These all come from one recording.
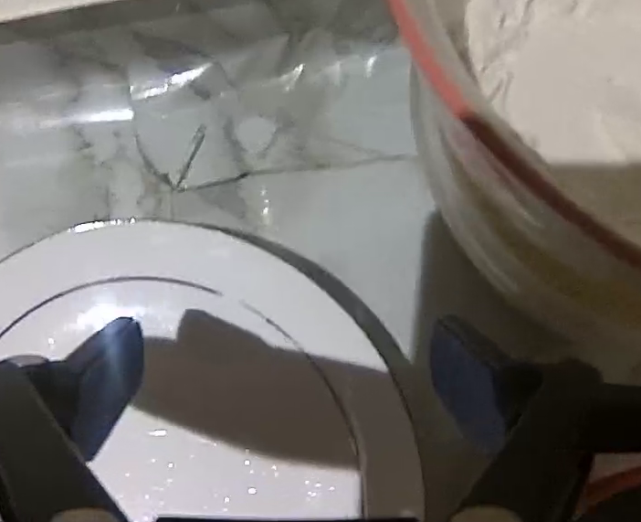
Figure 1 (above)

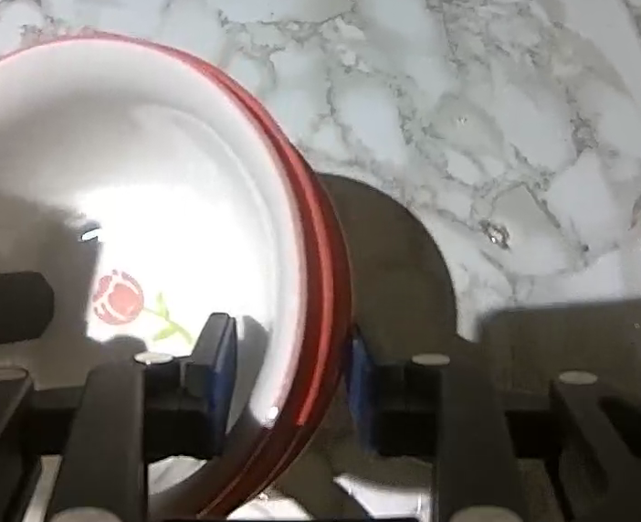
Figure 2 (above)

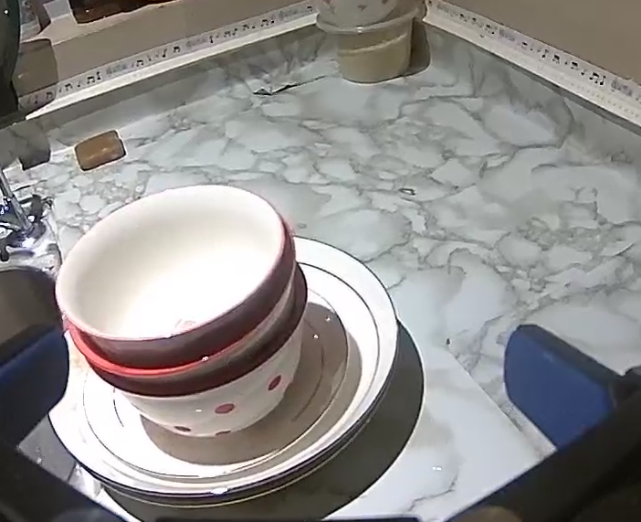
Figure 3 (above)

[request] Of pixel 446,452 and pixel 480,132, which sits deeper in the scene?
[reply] pixel 480,132
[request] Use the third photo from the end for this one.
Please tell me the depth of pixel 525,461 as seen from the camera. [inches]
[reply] 2.9 in
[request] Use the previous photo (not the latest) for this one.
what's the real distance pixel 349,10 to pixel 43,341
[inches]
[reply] 9.0 in
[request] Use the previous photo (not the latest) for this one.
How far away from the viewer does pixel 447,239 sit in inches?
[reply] 11.2 in
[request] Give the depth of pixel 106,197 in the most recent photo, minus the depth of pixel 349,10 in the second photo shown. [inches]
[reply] 12.0 in
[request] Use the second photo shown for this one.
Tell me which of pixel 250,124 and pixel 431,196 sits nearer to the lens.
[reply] pixel 250,124
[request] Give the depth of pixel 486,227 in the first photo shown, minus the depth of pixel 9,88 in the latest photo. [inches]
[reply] -20.1 in
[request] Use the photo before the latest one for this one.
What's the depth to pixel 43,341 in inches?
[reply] 6.8 in
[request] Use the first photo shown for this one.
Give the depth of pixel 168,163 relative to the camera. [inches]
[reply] 8.4 in
